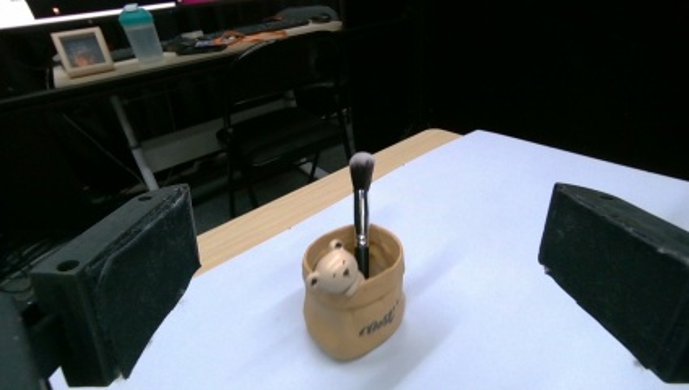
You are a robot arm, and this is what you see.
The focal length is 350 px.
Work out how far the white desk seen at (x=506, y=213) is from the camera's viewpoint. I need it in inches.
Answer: Looks like 16.3 inches.
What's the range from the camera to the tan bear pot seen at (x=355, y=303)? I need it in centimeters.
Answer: It's 24.3 centimeters away.
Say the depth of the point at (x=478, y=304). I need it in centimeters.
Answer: Approximately 30.8 centimeters.
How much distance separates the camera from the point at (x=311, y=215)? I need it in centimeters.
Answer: Approximately 48.5 centimeters.
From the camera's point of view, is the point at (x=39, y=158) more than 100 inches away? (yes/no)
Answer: no
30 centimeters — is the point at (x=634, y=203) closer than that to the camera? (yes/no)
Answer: no
